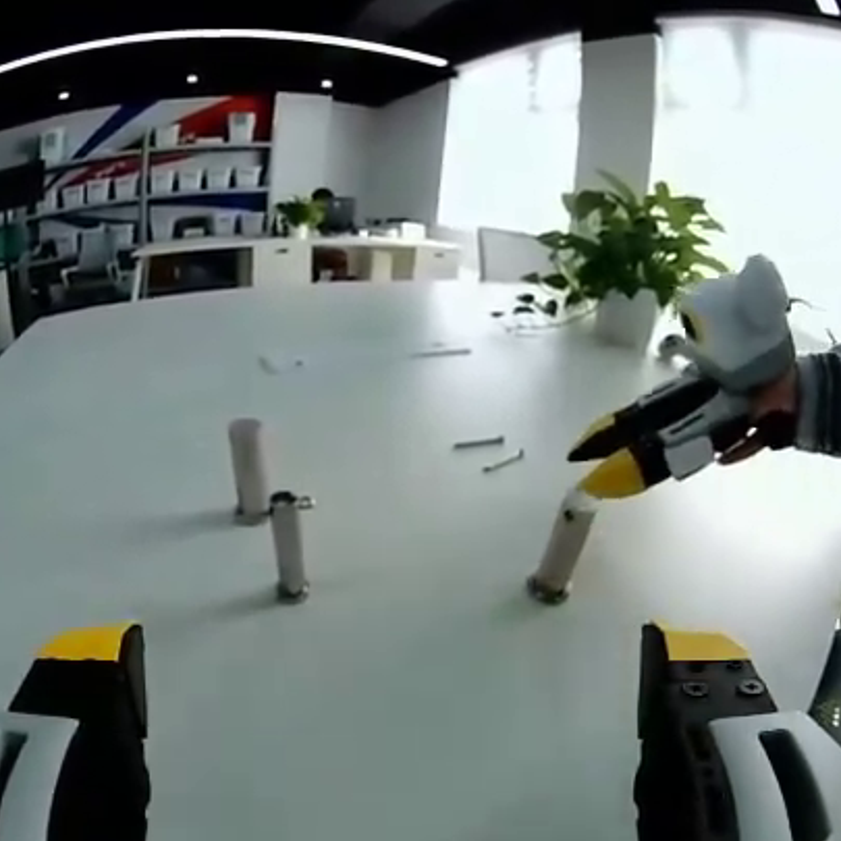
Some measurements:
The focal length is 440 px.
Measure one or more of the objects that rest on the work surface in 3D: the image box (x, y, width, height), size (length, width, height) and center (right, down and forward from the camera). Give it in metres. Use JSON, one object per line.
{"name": "white cylinder", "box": [270, 492, 39, 110], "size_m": [0.016, 0.010, 0.063], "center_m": [-0.062, 0.065, 0.198]}

